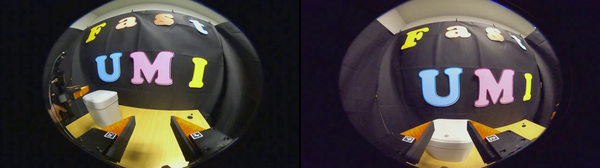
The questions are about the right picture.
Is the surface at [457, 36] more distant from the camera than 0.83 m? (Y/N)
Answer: N.
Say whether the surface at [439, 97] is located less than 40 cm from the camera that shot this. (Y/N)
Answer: N.
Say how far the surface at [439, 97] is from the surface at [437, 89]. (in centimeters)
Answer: Around 6.7 cm.
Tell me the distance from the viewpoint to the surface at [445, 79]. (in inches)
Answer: Around 20.9 in.
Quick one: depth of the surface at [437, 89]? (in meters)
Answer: Around 0.544 m.
